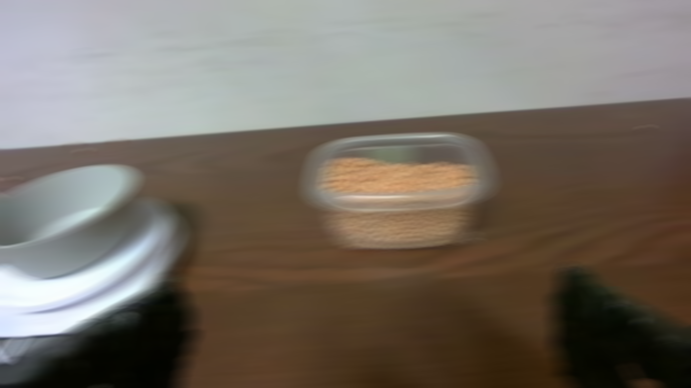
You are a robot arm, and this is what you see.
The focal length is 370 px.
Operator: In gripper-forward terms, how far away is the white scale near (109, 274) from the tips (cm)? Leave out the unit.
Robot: 17
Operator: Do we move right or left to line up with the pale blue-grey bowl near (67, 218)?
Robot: left
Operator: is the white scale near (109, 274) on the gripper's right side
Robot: no
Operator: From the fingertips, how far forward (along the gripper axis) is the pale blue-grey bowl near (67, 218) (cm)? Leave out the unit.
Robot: 23
